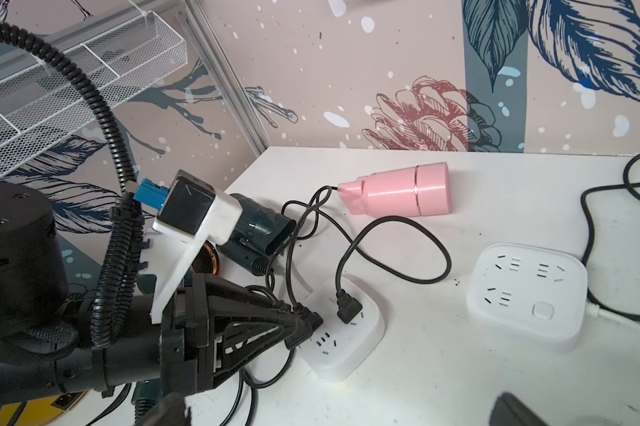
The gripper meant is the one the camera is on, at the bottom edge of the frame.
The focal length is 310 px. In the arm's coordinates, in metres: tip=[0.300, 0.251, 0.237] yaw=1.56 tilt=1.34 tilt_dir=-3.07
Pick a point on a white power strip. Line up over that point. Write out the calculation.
White power strip: at (529, 284)
Going straight down, the gripper lands: below the image
Gap right in the image ≈ 0.131 m
Gap up in the image ≈ 0.164 m
Image right, in the arm's axes = (cos(yaw), sin(yaw)) = (cos(1.56), sin(1.56)) = (0.011, 1.000)
Image up, in the arm's axes = (-sin(yaw), cos(yaw)) = (-1.000, 0.011)
Move = gap right · image right + gap up · image up = 0.131 · (0.011, 1.000) + 0.164 · (-1.000, 0.011) = (-0.163, 0.133) m
Target = tip + move = (0.300, 0.251) + (-0.163, 0.133) = (0.137, 0.384) m
Distance to move = √((-0.163)² + 0.133²) = 0.210 m
Already lined up (within 0.02 m)? 0.210 ≥ 0.02, so no
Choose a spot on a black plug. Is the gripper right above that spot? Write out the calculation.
Black plug: at (349, 306)
Going straight down, the gripper lands: below the image
Gap right in the image ≈ -0.053 m
Gap up in the image ≈ 0.173 m
Image right, in the arm's axes = (cos(yaw), sin(yaw)) = (cos(1.56), sin(1.56)) = (0.011, 1.000)
Image up, in the arm's axes = (-sin(yaw), cos(yaw)) = (-1.000, 0.011)
Move = gap right · image right + gap up · image up = -0.053 · (0.011, 1.000) + 0.173 · (-1.000, 0.011) = (-0.174, -0.051) m
Target = tip + move = (0.300, 0.251) + (-0.174, -0.051) = (0.126, 0.200) m
Distance to move = √((-0.174)² + (-0.051)²) = 0.181 m
Lined up (within 0.02 m)? 0.181 ≥ 0.02, so no
